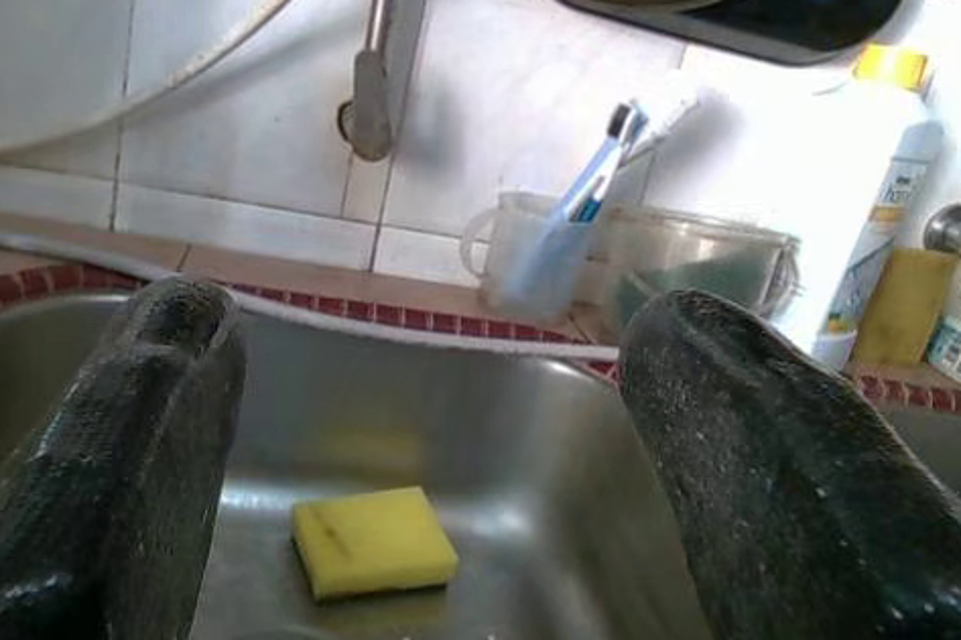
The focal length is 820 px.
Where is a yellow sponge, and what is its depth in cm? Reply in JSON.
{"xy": [374, 541], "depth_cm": 52.4}
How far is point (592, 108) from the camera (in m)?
0.591
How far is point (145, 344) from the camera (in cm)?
7.9
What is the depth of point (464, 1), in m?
0.558
